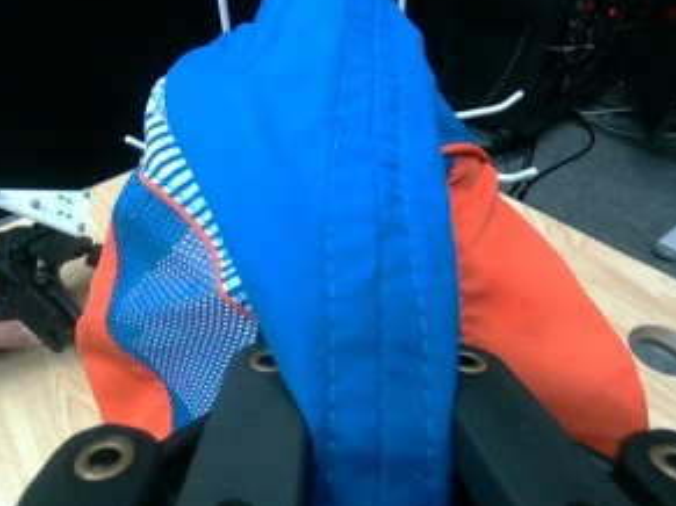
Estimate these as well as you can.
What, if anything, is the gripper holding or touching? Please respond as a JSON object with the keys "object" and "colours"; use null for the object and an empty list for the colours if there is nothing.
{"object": "fabric item with a mesh panel", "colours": ["blue", "orange", "white"]}

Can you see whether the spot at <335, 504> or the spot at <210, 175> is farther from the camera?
spot at <210, 175>

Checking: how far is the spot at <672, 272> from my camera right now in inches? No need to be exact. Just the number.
55

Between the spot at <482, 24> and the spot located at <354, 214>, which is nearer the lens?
spot located at <354, 214>

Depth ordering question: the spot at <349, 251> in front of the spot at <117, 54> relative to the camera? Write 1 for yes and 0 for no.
1

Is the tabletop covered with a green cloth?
No, it is not.

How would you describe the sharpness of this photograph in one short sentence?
The image is somewhat soft and lacks fine detail, although the main shapes remain clear.

